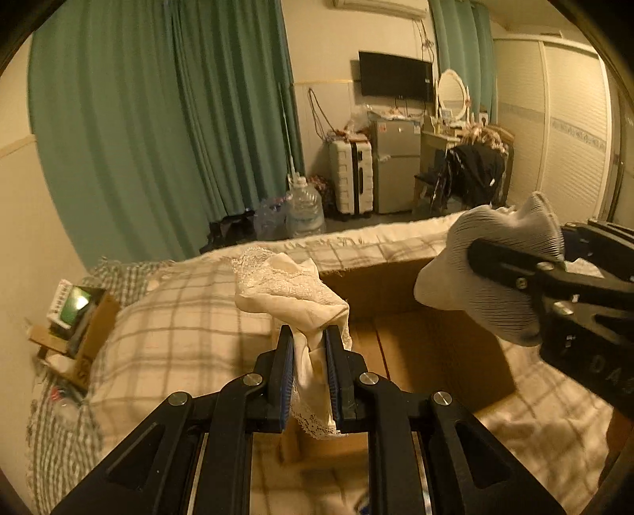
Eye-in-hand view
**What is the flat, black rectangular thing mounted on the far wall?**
A television

**Is the open brown cardboard box at pixel x=416, y=341 nearer to the camera than point x=167, y=245, or the other way round?**
open brown cardboard box at pixel x=416, y=341

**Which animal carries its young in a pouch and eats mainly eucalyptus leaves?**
The koala

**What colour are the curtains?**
Green, slightly bluish

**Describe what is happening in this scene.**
Black grippers are working over a bed in a bedroom, with one holding a lace-trimmed piece of cloth and another holding a striped bundle of fabric. An open container sits on the bedding between them. The far side of the room has furniture, luggage and a screen on the wall.

